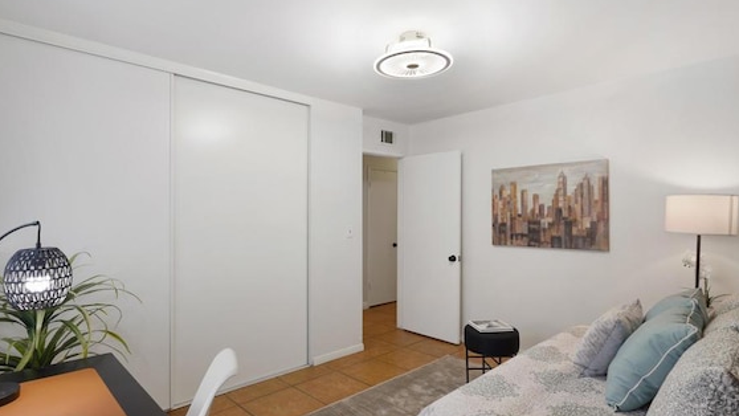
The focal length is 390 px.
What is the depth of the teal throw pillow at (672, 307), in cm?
201.3
